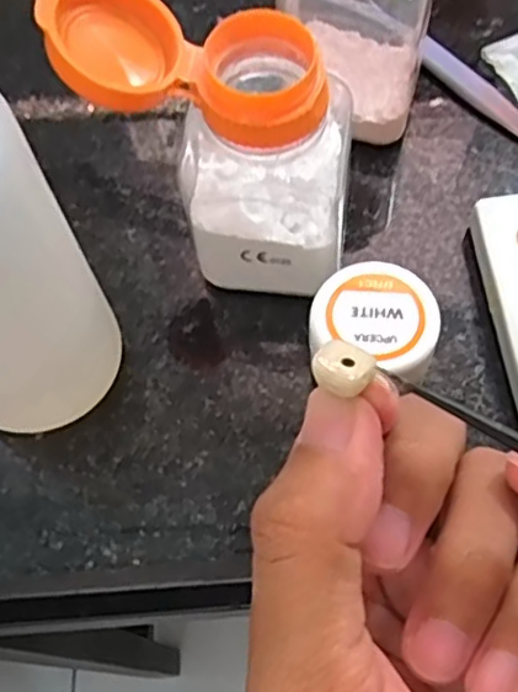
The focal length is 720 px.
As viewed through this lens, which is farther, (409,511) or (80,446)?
(80,446)

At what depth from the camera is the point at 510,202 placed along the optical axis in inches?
8.43

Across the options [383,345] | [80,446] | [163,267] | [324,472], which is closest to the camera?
[324,472]

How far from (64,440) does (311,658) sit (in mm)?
111

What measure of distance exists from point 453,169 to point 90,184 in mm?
116

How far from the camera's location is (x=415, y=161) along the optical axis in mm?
237

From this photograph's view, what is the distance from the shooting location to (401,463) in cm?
13.6

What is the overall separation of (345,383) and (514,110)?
15.9 cm

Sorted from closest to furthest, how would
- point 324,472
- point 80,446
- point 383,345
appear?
point 324,472, point 383,345, point 80,446

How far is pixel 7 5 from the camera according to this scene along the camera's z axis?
27.9 cm

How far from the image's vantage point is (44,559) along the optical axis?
187 mm

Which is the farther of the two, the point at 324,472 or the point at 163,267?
the point at 163,267

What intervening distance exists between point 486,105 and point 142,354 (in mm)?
140

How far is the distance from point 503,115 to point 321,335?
0.115m

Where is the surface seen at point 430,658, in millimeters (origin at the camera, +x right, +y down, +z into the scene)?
(32, 59, 128)

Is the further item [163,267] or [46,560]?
[163,267]

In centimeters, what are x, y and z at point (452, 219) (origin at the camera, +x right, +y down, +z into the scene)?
(6.1, -3.9, 22.6)

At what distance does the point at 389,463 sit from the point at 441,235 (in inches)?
4.27

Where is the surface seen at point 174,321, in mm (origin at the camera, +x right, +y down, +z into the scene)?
(-25, -6, 216)

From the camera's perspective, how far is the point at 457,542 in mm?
132

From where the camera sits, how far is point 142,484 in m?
0.195

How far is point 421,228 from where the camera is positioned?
225 millimetres

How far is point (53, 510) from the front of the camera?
19.3 cm
